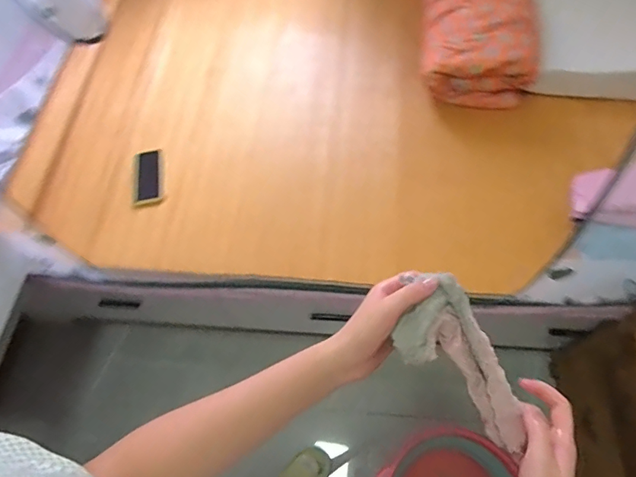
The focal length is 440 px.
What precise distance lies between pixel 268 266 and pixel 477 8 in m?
0.831

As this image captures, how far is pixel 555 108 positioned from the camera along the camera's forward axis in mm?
1135

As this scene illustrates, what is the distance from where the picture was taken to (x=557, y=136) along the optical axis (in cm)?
111.1

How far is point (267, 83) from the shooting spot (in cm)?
132.6

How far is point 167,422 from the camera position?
380 mm

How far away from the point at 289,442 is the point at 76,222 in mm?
821

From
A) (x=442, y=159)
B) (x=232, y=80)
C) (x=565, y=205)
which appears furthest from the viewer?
(x=232, y=80)

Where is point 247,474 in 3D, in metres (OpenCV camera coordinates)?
(-0.188, 0.632, 1.187)

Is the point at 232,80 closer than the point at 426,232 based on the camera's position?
No

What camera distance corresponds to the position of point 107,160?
121.8 centimetres

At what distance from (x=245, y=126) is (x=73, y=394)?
1.044m

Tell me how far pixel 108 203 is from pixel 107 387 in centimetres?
67.9

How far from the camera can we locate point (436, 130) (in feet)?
3.950

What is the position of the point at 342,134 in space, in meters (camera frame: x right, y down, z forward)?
(0.068, -0.286, 1.224)

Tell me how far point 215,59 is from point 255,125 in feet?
1.042

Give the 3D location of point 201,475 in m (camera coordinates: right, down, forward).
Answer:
(-0.099, 0.201, 0.375)

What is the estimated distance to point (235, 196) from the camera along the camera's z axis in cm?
113.2

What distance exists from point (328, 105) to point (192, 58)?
0.473m

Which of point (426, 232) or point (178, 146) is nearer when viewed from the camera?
point (426, 232)

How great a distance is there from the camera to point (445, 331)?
40.3 centimetres

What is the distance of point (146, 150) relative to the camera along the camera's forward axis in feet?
3.943

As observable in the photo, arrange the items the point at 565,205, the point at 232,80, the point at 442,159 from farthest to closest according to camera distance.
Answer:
the point at 232,80 > the point at 442,159 > the point at 565,205

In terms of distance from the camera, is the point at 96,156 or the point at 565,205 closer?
the point at 565,205
